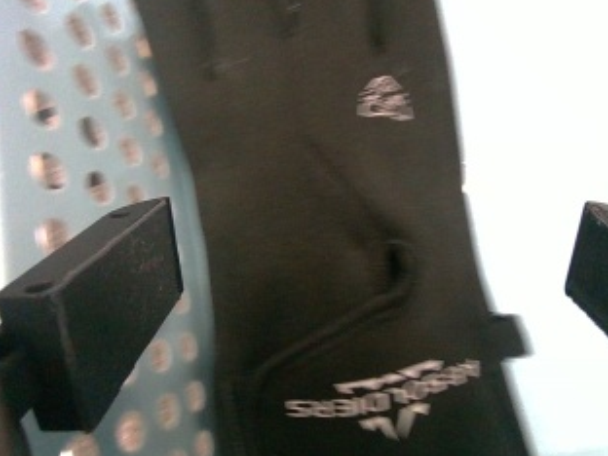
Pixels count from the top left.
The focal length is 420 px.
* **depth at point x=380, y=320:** 0.130 metres.
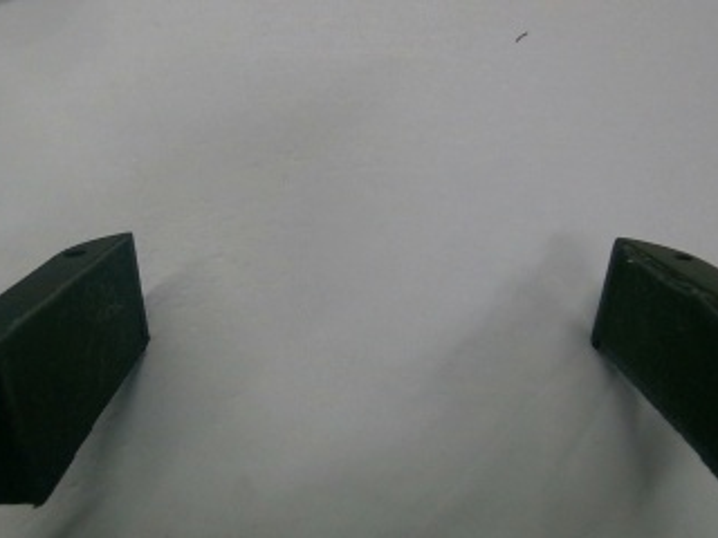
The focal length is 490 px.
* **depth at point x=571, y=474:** 0.093 metres.
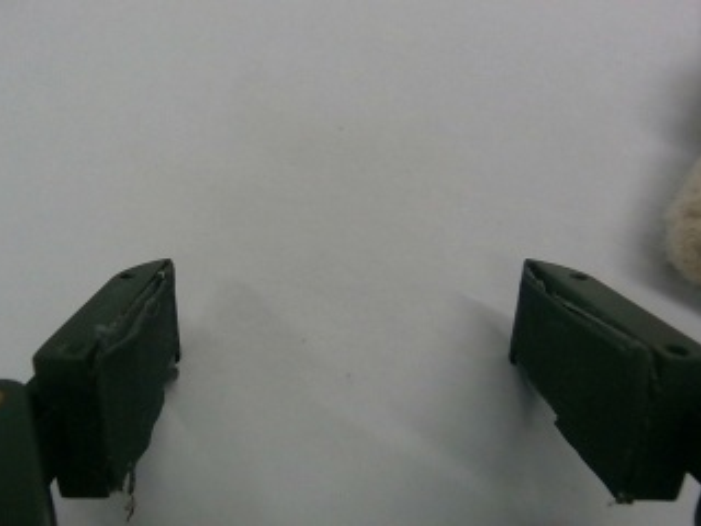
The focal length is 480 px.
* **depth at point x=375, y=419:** 0.102 metres.
